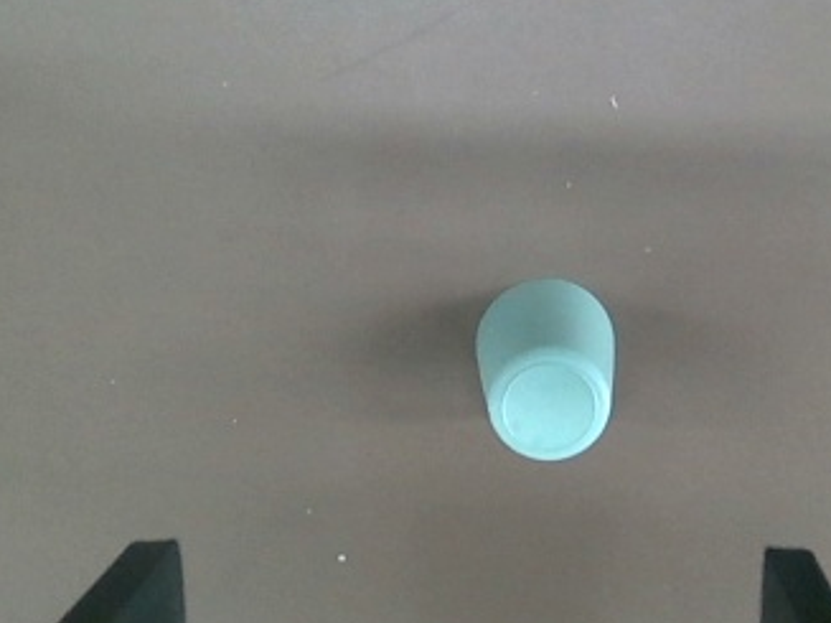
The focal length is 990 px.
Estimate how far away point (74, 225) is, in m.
0.512
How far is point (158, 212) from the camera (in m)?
0.512
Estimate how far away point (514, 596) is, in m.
0.565
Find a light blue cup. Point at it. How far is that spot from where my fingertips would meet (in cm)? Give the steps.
Where the fingertips would meet: at (482, 570), depth ≈ 16.4 cm
Light blue cup: at (545, 342), depth ≈ 45.4 cm
Ahead = object depth - fingertip depth = 45.4 - 16.4 = 29.0 cm
Right of the fingertips ≈ 1.0 cm
Down from the fingertips ≈ 0.0 cm
Distance = √(ahead² + right² + down²) = √(29.0² + 1.0² + 0.0²) = 29.0 cm
